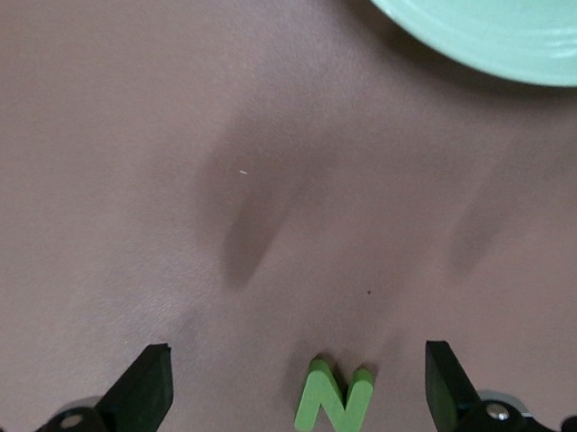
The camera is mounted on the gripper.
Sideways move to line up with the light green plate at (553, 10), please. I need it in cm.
9 centimeters right, roughly.

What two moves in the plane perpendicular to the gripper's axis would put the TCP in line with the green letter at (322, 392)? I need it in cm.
You'd move 1 centimeter right and 3 centimeters down.

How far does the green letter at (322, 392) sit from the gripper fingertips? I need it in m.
Roughly 0.03 meters.

